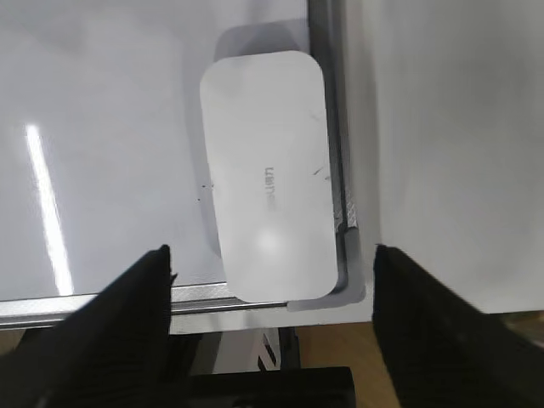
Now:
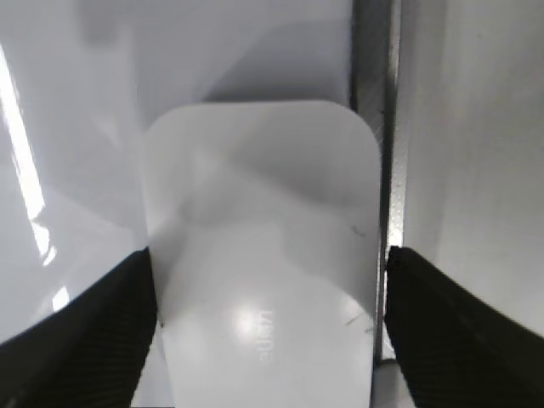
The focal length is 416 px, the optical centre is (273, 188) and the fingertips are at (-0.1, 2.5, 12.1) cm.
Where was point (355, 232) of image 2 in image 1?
[312, 118]
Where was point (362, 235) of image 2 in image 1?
[317, 120]
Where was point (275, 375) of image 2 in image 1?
[276, 212]
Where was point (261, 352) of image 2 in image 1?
[267, 195]
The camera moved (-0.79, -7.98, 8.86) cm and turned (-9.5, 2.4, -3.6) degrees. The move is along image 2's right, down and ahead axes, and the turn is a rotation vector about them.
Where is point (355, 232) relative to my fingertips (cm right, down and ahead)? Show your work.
Match in image 1: (312, 118)
Lens distortion: small
With the camera's turn undone = (312, 118) rotated by (9.5, -2.4, 3.6) degrees = (302, 47)
Shift in y = 47 - 232 = -185 px
Pixels from centre = 47 - 188 = -141 px
Depth = (focal length * move down - pixels from centre * move ahead) / shift = (416 * (-7.98) - (-141) * 8.86) / (-185) = (-3319.68 - (-1249.26)) / (-185) = -2070.42 / (-185) = 11.2 cm
Right of the camera = (x - centre x) * depth / focal length = (355 - 273) * 11.2 / 416 = 2.2 cm
Down from the camera = (y - centre y) * depth / focal length = (232 - 188) * 11.2 / 416 = 1.2 cm
Offset = (right, down, depth) - fingertips = (2.2, 1.2, 11.2) - (-0.1, 2.5, 12.1) = (2.3, -1.3, -0.9) cm
Would the fingertips close on that exact spot? maybe
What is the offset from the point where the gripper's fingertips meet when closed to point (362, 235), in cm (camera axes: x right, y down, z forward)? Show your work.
Match in image 1: (317, 120)
Lens distortion: small
With the camera's turn undone = (317, 120) rotated by (9.5, -2.4, 3.6) degrees = (307, 49)
Shift in y = 49 - 235 = -186 px
Pixels from centre = 49 - 188 = -139 px
Depth = (focal length * move down - pixels from centre * move ahead) / shift = (416 * (-7.98) - (-139) * 8.86) / (-186) = (-3319.68 - (-1231.54)) / (-186) = -2088.14 / (-186) = 11.2 cm
Right of the camera = (x - centre x) * depth / focal length = (362 - 273) * 11.2 / 416 = 2.4 cm
Down from the camera = (y - centre y) * depth / focal length = (235 - 188) * 11.2 / 416 = 1.3 cm
Offset = (right, down, depth) - fingertips = (2.4, 1.3, 11.2) - (-0.1, 2.5, 12.1) = (2.5, -1.2, -0.9) cm
Would the fingertips close on that exact spot? maybe
